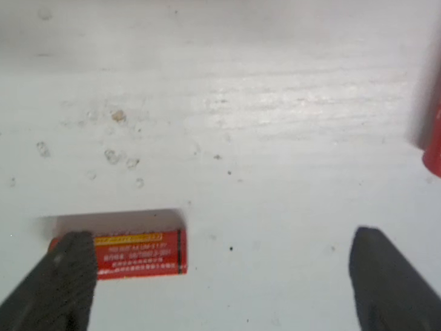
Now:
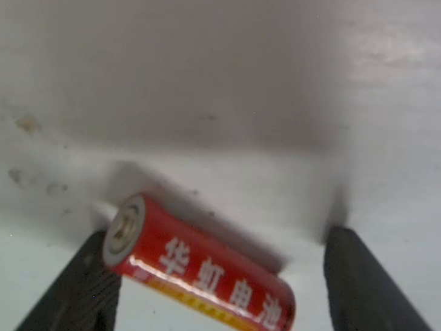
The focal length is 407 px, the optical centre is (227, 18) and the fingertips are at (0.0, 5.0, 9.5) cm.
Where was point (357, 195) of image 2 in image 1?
[322, 152]
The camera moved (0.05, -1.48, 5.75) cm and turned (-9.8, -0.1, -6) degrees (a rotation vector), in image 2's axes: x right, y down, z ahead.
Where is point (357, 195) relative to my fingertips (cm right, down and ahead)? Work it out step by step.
In image 1: (322, 152)
Lens distortion: small
Corrected for the turn = (322, 152) rotated by (9.8, 0.1, 6) degrees = (308, 87)
Disparity in y = 87 − 195 = -108 px
Pixels from centre = 87 − 18 = 69 px
Depth = (focal length × move down − pixels from centre × move ahead) / disparity = (407 × (-1.48) − 69 × 5.75) / (-108) = (-602.36 − 396.75) / (-108) = -999.11 / (-108) = 9.3 cm
Right of the camera ≈ 2.9 cm
Down from the camera ≈ 3.8 cm
From the fingertips = (right, down, depth) − fingertips = (2.9, 3.8, 9.3) − (0.0, 5.0, 9.5) = (2.9, -1.2, -0.2) cm
Between the fingers? maybe
